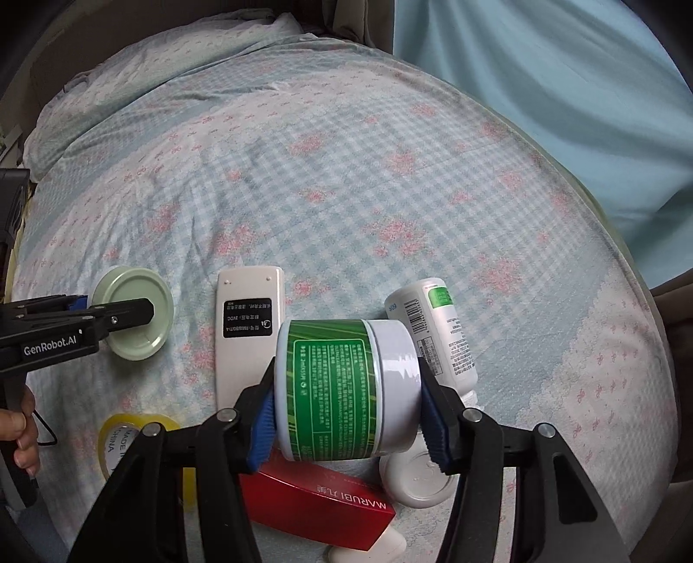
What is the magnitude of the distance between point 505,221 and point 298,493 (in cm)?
31.4

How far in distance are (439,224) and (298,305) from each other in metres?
0.16

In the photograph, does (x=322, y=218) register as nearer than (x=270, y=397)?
No

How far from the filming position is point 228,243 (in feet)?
0.75

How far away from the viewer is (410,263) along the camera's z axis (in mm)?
228

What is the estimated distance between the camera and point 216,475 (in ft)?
0.16

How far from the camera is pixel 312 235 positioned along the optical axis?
9.21 inches

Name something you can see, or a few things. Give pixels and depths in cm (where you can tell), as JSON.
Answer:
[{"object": "white lid", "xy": [399, 389], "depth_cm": 9.0}, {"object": "white bottle", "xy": [438, 328], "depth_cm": 16.1}, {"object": "yellow tape roll", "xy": [115, 438]}, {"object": "white round cap", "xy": [418, 479], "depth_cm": 12.7}, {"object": "red MARUBI box", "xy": [320, 502], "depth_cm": 11.4}, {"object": "blue curtain", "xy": [541, 87]}]

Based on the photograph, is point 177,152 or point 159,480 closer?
point 159,480

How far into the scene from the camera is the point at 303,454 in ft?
0.29

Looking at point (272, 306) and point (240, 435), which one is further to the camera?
point (272, 306)

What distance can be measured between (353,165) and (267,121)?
16.0 cm

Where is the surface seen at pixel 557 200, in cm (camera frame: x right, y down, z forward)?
(30.7, -13.6, 27.9)

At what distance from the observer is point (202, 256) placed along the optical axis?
220mm

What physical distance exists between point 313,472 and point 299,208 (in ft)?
0.73

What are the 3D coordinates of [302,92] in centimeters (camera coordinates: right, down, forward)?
(-7.2, -33.5, 34.4)

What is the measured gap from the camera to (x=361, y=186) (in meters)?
0.26

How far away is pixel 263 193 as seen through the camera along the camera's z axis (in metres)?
0.25
